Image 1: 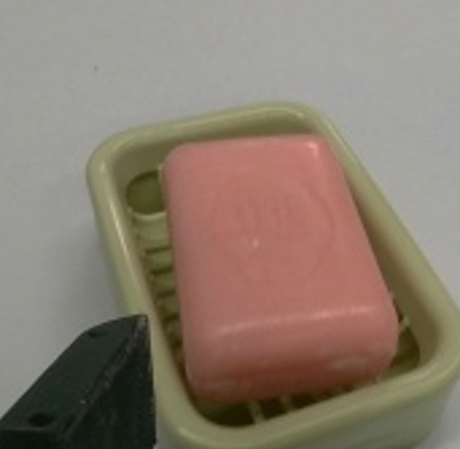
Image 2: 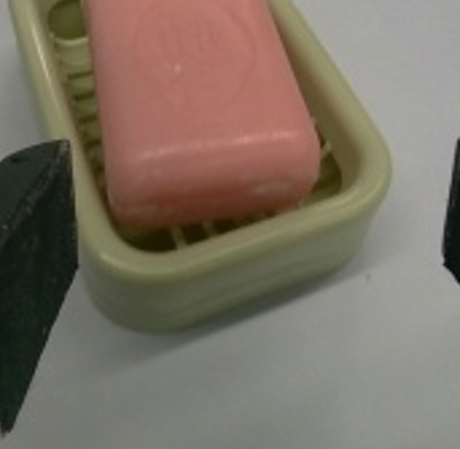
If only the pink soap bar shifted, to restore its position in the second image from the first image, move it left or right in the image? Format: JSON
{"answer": "left"}
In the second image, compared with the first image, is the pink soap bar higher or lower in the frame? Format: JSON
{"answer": "higher"}
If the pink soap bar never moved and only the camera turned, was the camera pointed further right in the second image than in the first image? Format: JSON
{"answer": "yes"}
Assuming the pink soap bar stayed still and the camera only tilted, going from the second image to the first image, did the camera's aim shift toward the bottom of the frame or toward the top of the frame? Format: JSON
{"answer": "toward the top of the frame"}
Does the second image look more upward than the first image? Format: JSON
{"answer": "no"}
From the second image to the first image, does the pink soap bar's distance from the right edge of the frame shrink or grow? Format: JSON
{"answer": "shrink"}
